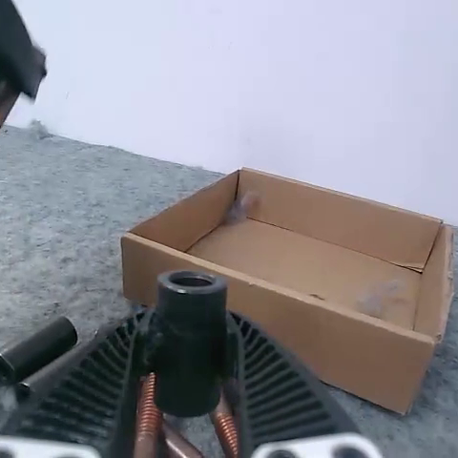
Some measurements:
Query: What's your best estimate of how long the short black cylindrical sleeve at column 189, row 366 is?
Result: Roughly 0.038 metres.
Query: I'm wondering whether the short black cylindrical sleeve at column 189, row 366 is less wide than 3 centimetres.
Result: yes
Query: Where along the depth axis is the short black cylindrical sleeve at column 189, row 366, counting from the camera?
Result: Around 0.111 metres.
